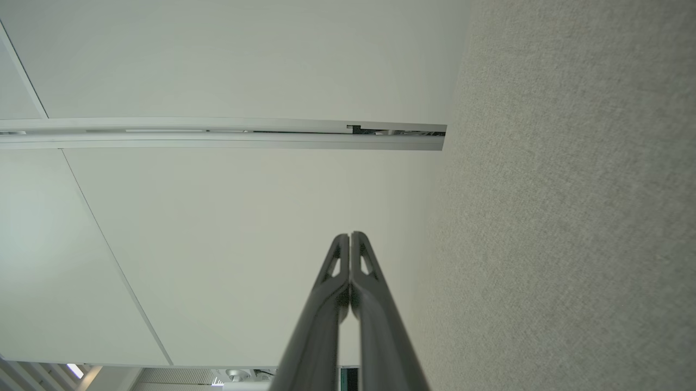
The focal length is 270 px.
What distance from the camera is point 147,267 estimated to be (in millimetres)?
846

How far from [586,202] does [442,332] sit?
26.5 cm

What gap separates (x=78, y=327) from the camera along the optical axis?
0.960 metres

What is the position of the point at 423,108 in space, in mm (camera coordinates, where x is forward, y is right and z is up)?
(640, 182, 260)

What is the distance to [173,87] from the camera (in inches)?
24.14

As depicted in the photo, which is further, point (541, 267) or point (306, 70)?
point (306, 70)

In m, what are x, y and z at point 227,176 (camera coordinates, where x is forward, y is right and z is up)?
(0.711, -0.322, 0.107)

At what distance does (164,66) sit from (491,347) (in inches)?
31.29

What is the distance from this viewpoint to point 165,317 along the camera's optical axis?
0.946 m

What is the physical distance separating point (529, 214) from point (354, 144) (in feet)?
1.718

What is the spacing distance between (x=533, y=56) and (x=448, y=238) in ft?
0.745

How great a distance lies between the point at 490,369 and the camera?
23.6 cm

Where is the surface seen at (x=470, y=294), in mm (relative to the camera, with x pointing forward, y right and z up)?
(288, 132, -84)

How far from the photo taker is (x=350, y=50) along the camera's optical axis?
58.3 centimetres

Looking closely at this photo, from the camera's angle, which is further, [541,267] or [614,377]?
[541,267]

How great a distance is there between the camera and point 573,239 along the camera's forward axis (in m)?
0.160

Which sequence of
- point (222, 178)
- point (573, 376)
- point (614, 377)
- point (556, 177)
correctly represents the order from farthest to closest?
point (222, 178), point (556, 177), point (573, 376), point (614, 377)

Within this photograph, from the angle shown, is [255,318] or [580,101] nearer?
[580,101]

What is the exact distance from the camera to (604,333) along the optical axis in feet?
0.446

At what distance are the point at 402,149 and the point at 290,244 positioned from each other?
0.425 m

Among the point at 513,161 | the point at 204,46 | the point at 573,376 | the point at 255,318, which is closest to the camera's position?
the point at 573,376

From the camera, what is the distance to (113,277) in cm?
85.5

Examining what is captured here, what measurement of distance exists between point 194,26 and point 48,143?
49.3cm
